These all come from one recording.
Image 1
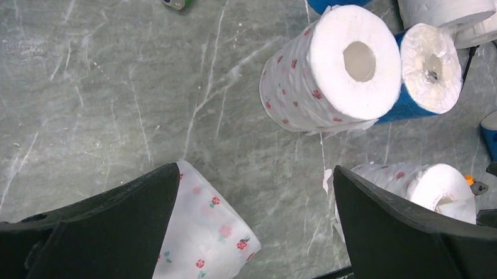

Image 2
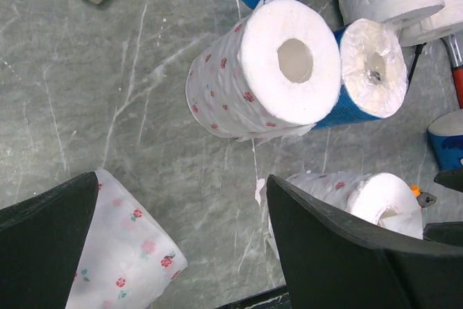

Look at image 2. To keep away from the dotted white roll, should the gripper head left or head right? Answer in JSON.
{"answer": "left"}
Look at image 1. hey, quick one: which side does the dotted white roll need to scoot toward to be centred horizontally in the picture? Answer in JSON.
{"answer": "left"}
